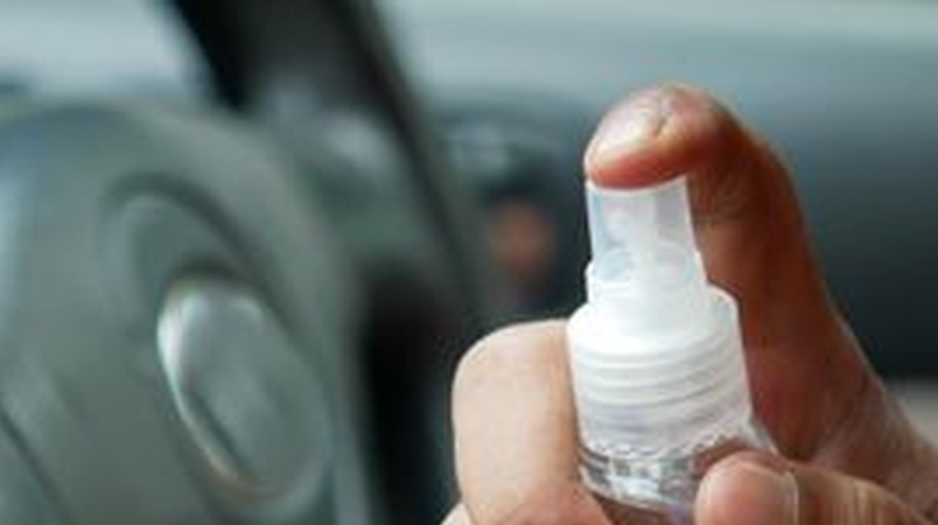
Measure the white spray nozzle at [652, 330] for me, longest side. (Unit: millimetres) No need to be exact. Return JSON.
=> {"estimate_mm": 34}
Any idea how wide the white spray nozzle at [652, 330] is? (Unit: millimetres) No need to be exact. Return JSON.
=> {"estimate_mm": 22}
